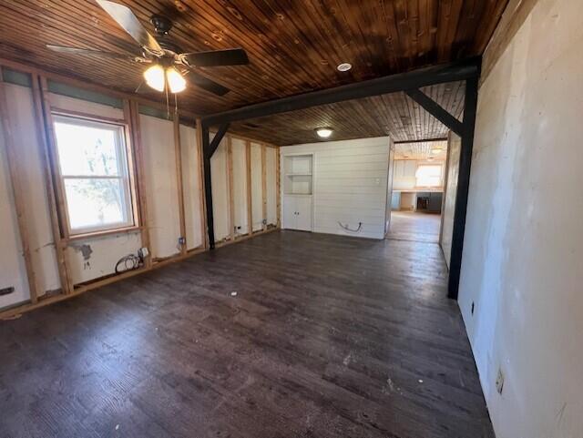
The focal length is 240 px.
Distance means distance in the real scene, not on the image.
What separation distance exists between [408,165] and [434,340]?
34.9 feet

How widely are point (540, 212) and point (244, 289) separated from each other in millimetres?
2826

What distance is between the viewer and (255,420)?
1378 mm

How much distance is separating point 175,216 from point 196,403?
3354 millimetres

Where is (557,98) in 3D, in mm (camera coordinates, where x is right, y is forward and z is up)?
(1063, 939, 480)

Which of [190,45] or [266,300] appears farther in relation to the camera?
[266,300]

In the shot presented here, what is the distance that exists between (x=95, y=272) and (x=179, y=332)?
1.99m

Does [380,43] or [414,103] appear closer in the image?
[380,43]

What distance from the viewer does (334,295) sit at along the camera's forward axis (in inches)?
114

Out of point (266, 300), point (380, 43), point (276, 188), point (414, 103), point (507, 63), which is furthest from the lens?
point (276, 188)

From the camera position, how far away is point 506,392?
3.91 ft

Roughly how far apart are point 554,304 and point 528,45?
1361mm

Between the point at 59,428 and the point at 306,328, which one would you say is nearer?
the point at 59,428

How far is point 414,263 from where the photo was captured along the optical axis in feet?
13.1

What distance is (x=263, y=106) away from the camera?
374 cm

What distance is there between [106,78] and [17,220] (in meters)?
1.90

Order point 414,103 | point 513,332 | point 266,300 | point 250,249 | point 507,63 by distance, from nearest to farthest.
point 513,332 < point 507,63 < point 266,300 < point 414,103 < point 250,249

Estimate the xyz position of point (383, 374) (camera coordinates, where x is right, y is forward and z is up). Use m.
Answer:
(0.66, 1.69, -1.12)

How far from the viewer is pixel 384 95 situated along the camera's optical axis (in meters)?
3.12

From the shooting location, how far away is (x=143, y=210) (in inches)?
145

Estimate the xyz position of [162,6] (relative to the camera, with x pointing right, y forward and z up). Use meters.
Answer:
(-0.95, 1.73, 1.56)

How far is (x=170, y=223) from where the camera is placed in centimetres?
417

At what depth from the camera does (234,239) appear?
5660mm
